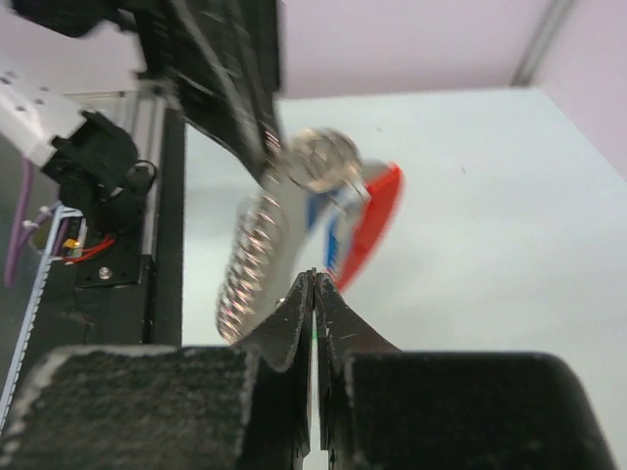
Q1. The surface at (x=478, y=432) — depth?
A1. 1.2 inches

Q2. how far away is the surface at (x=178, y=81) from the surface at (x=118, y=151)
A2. 10.7 inches

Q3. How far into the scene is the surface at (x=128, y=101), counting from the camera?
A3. 26.3 inches

